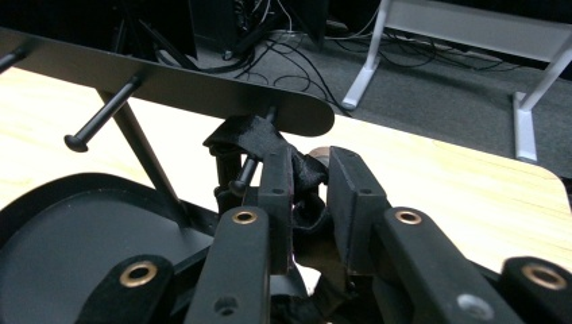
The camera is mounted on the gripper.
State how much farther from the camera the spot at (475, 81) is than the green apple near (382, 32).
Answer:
This image doesn't seem to have a green apple in it.
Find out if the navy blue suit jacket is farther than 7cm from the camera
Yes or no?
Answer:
No navy blue suit jacket in view, so I can't say.
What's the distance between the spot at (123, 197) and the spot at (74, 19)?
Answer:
Looks like 116cm.
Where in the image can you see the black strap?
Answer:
(252, 139)
